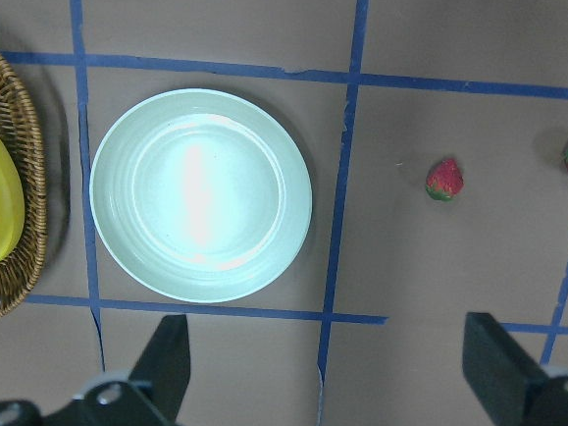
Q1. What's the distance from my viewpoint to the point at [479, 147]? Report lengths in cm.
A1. 41.6 cm

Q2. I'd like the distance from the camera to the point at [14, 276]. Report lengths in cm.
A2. 43.5 cm

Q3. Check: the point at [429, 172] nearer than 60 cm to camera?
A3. yes

